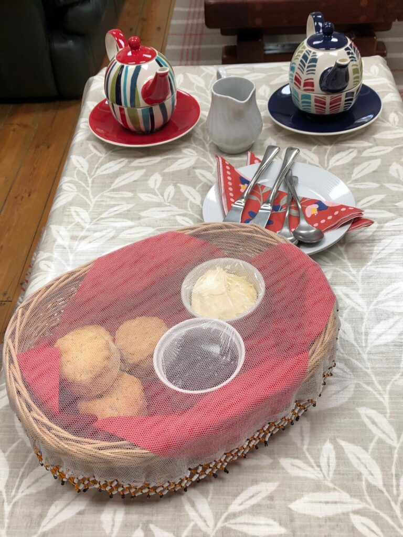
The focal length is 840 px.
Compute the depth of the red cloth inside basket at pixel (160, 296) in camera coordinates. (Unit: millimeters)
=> 835 mm.
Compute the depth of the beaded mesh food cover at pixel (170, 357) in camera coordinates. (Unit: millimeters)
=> 774 mm.
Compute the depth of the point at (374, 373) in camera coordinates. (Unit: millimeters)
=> 834 mm.
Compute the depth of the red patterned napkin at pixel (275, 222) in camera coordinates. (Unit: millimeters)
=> 977 mm.
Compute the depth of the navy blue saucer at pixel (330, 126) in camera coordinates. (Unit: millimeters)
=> 1132 mm.
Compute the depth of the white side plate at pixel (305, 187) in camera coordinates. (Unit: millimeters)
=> 1026 mm.
